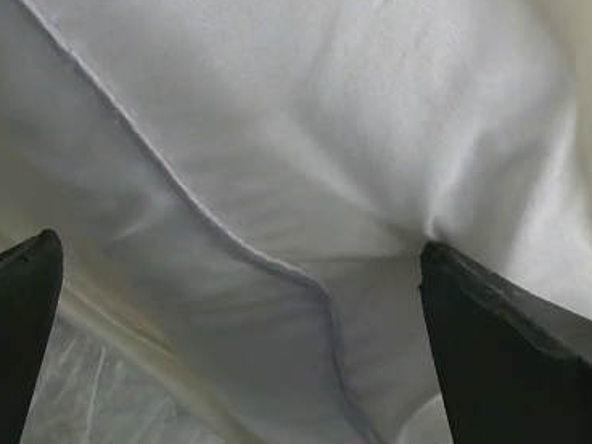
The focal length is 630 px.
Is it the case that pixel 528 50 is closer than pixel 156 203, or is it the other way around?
pixel 156 203

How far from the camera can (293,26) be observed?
123 mm

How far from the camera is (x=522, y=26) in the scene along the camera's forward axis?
14.6 centimetres

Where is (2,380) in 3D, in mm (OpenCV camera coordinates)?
(-55, 30, 117)

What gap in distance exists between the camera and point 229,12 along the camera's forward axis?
0.116 metres

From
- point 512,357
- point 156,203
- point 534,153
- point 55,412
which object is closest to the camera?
point 512,357

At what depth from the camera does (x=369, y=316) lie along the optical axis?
145 mm

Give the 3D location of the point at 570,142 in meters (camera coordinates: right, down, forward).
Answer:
(0.065, -0.019, 0.151)

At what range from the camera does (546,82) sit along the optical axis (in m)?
0.148

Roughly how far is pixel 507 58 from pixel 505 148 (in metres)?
0.021

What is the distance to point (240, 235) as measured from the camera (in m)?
0.129

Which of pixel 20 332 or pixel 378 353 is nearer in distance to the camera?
pixel 20 332

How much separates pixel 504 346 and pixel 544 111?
6.9 centimetres

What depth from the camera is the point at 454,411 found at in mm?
128

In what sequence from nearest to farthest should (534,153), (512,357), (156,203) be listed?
(512,357), (156,203), (534,153)

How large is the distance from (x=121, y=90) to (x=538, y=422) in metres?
0.087

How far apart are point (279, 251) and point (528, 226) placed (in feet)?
0.192

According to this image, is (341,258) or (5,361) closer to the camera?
(5,361)

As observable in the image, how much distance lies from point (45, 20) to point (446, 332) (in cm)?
9.8

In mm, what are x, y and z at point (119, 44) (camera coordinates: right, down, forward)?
(-32, -32, 110)

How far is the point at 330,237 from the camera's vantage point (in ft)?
0.448

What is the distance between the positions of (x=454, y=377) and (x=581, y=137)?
0.068 m

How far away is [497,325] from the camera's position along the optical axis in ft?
0.341
